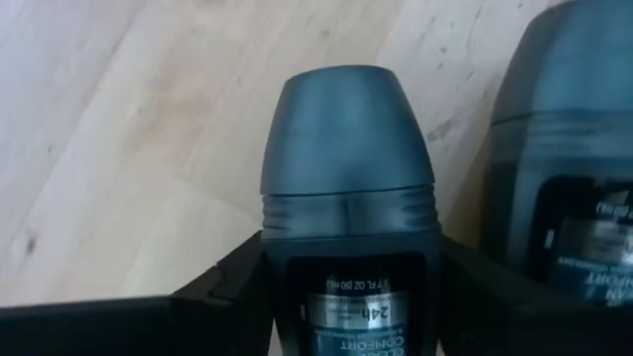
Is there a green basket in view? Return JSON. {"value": false}
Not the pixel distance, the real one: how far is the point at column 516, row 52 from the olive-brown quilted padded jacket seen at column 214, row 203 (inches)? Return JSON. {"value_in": null}
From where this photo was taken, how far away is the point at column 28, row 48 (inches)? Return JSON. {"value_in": 4.6}
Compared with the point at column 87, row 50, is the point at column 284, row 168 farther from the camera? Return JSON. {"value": false}
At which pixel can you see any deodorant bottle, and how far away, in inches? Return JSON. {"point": [348, 207], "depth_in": 2.9}
